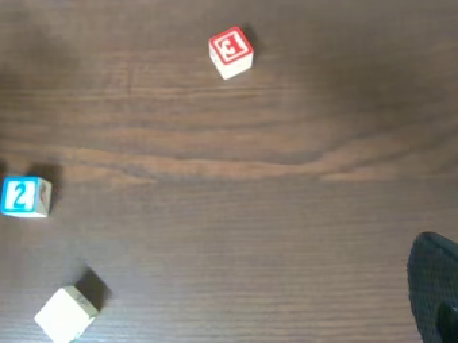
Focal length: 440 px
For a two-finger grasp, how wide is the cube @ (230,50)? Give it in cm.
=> ~3.5 cm
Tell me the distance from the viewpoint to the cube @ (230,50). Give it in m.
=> ~0.384 m
